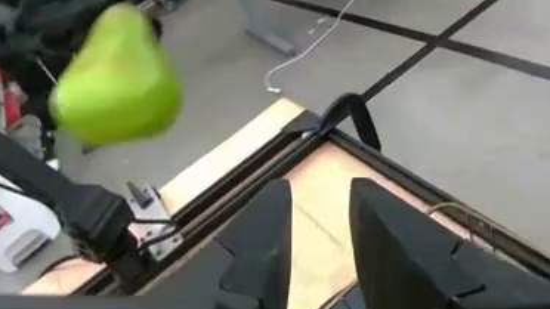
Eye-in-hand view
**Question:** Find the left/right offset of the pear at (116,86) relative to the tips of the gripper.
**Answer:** Left 101 millimetres

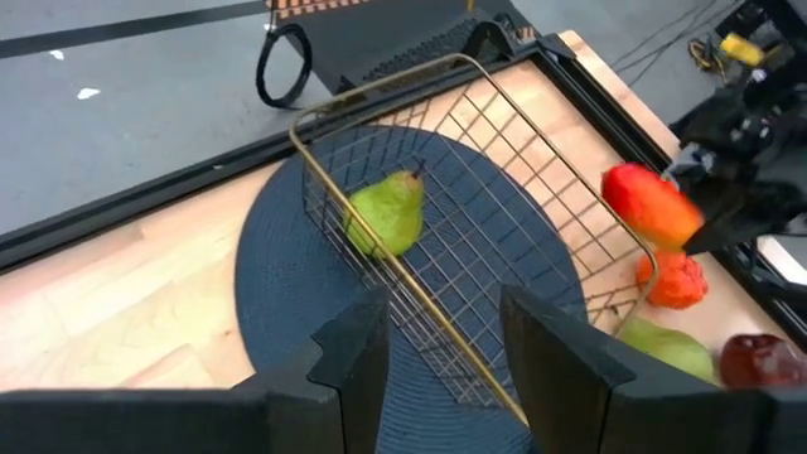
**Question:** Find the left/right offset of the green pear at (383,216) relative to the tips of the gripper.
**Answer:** Left 31 millimetres

